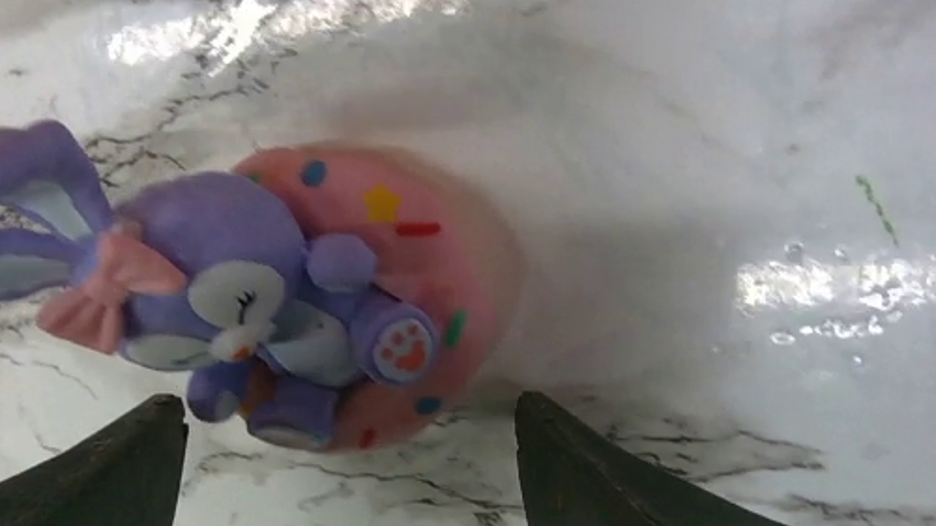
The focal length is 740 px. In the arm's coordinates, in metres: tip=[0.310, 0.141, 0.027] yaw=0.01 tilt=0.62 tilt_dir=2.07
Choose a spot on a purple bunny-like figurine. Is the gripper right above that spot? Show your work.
Purple bunny-like figurine: at (199, 277)
Where the gripper would land: (347, 411)
Gap right in the image ≈ -0.011 m
Gap up in the image ≈ 0.036 m
Image right, in the arm's axes = (cos(yaw), sin(yaw)) = (cos(0.01), sin(0.01)) = (1.000, 0.010)
Image up, in the arm's axes = (-sin(yaw), cos(yaw)) = (-0.010, 1.000)
Move = gap right × image right + gap up × image up = -0.011 × (1.000, 0.010) + 0.036 × (-0.010, 1.000) = (-0.011, 0.036) m
Goal = tip + move = (0.310, 0.141) + (-0.011, 0.036) = (0.299, 0.177) m
Length of the move = √((-0.011)² + 0.036²) = 0.038 m
Lined up (within 0.02 m)? 0.038 ≥ 0.02, so no
